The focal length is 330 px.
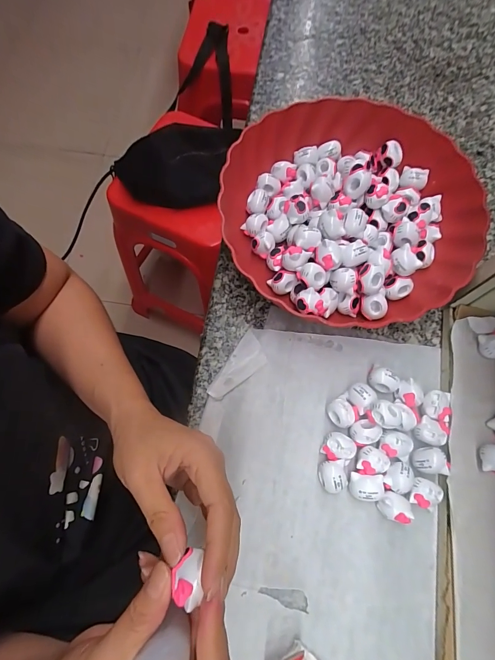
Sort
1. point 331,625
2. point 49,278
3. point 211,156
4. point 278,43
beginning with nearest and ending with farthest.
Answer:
point 331,625
point 49,278
point 278,43
point 211,156

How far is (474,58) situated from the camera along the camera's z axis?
526mm

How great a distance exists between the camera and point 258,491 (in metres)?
0.267

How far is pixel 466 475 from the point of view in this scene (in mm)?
267

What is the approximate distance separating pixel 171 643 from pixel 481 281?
0.330 m

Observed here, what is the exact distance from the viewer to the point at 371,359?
316 millimetres

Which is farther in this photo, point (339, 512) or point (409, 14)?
point (409, 14)

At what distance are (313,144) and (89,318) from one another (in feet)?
1.012

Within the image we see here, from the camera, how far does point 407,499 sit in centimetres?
26.0

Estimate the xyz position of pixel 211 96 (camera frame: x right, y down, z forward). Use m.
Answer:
(-0.105, -0.627, 0.987)

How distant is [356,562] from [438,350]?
0.669ft

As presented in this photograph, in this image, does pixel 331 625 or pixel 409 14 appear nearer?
pixel 331 625

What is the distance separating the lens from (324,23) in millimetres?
537

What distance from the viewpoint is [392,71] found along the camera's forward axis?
1.632 feet

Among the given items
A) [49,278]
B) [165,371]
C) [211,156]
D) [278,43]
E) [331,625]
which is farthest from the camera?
[211,156]

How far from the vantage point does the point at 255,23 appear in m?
1.068

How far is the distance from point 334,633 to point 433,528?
11.4cm

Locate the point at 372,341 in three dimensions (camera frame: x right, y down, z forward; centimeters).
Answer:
(11.8, 1.7, 32.2)

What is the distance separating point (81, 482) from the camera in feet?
0.923

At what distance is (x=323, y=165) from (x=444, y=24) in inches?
14.78

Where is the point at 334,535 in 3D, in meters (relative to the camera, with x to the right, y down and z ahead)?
(0.070, 0.171, 0.258)

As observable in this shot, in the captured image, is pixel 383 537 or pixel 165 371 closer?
pixel 383 537

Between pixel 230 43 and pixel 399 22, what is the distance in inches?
23.45
